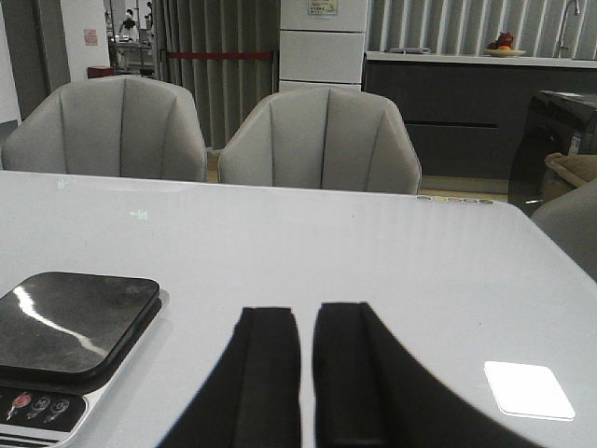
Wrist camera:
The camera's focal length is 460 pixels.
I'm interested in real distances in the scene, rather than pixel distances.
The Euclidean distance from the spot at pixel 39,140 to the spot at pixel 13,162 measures 0.081 m.
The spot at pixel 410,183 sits 1.042 m from the camera.
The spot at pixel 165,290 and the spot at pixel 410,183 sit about 0.680 m from each other.
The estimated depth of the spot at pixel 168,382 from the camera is 0.388 m.
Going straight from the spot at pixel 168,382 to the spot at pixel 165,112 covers 0.897 m.
